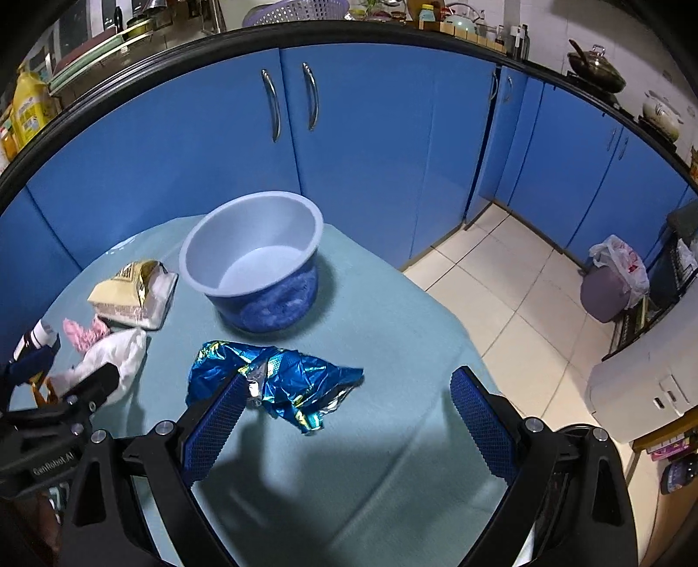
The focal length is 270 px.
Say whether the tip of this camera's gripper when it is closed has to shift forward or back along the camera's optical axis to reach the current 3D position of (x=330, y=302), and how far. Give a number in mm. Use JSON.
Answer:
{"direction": "forward", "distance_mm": 44}

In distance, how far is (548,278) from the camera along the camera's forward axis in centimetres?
94.1

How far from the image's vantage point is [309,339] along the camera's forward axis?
0.516ft

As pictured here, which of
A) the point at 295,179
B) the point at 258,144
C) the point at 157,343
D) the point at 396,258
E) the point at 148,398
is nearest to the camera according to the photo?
the point at 148,398

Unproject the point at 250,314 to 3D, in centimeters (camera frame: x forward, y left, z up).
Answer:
(13.6, 5.2, -0.9)

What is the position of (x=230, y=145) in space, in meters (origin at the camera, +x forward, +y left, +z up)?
(0.297, 0.161, 0.205)

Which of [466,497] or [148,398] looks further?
[148,398]

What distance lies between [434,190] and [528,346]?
24.31 inches

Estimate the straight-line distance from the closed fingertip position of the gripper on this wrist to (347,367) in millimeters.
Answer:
8

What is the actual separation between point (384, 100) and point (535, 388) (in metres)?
0.903

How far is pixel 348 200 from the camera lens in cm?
53.5

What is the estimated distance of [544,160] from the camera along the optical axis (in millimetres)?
843

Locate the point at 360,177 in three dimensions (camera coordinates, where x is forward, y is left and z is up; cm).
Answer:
(51.1, -2.3, 24.3)

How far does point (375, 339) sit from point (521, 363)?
0.829 m

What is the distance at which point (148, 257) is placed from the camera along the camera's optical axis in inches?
8.45

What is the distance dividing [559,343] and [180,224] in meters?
1.130

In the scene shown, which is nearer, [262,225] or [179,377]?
[179,377]

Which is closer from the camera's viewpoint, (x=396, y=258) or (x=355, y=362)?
(x=355, y=362)

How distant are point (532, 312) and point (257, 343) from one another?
1.025 metres

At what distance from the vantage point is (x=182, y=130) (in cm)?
23.6

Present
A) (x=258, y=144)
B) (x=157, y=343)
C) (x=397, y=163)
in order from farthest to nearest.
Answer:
(x=397, y=163) → (x=258, y=144) → (x=157, y=343)

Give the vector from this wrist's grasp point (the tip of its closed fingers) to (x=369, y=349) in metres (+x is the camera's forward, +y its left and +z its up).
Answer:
(0.022, -0.011, 0.006)

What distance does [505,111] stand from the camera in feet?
2.239

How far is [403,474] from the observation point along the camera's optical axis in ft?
0.356

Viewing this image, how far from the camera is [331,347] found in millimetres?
154

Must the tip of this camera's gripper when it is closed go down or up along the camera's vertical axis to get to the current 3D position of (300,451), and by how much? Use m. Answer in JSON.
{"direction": "down", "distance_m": 0.042}
